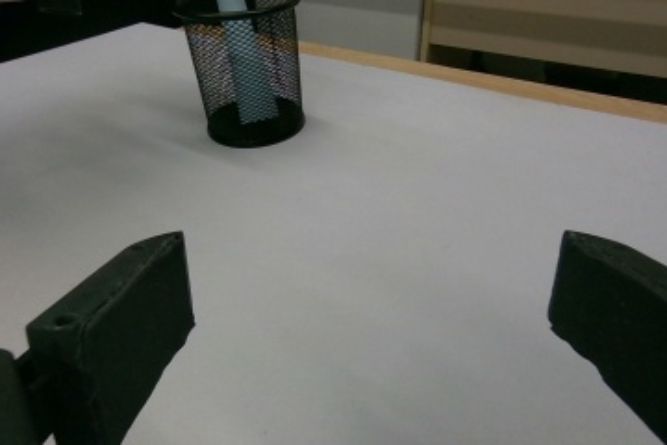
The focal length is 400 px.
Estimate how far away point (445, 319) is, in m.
0.190
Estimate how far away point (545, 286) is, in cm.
20.4
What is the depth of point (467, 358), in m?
0.175
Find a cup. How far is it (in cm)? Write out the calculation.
Location: (286, 88)
Opposite edges: (197, 74), (299, 71)
Apparent size = √((299 - 197)² + (74 - 71)²) = 102 px
Real size ≈ 7.6 cm
Distance = focal length · real size / apparent size = 400 · 7.6 / 102 = 29.8 cm
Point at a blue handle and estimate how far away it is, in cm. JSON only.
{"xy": [247, 69], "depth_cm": 28.4}
